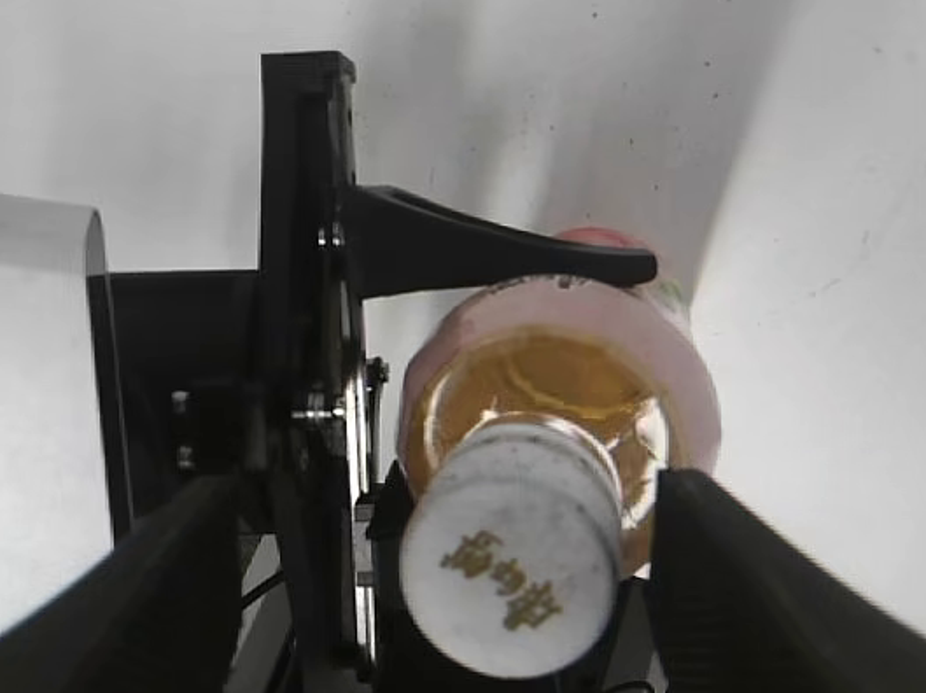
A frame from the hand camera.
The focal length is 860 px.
* **axial distance tip to the bottle near (550, 398):** 1 inch
* **the bottle near (550, 398) left/right of gripper:** Right
* **estimated depth of the white cap near (512, 557):** 4 inches
